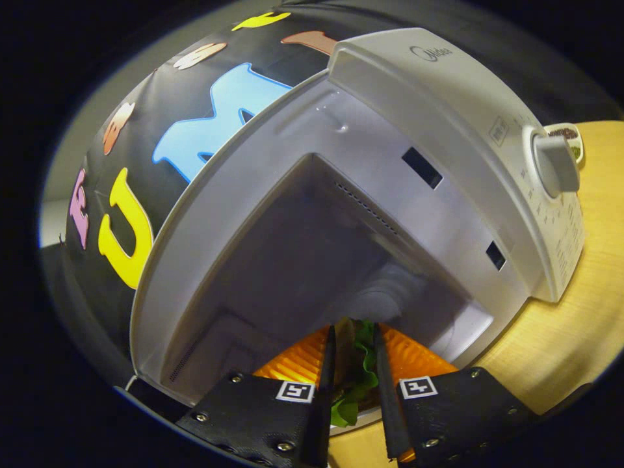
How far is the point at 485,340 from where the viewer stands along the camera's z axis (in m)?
0.096

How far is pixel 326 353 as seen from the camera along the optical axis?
98mm

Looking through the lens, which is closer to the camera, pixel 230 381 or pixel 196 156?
pixel 230 381

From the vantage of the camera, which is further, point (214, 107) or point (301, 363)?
point (214, 107)

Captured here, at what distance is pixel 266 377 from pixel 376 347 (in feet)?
0.202

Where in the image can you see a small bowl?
(570, 140)

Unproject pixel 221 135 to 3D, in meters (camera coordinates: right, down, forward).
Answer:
(-0.200, -0.233, 0.372)

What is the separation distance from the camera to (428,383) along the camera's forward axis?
0.170 feet

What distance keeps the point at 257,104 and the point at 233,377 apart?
0.483m

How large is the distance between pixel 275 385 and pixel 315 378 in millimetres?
20

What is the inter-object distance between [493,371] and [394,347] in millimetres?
103

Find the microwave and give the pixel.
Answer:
(346, 195)

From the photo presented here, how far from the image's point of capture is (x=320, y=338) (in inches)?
4.54

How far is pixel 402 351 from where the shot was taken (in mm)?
89

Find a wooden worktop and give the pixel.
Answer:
[606,260]

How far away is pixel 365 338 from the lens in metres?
0.116

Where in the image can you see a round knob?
[555,162]

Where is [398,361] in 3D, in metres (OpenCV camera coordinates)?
(0.039, 0.072, 0.080)

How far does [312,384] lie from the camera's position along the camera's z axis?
0.213ft

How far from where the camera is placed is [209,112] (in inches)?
14.46

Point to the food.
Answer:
(355, 380)

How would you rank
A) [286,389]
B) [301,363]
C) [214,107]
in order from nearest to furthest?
[286,389] < [301,363] < [214,107]
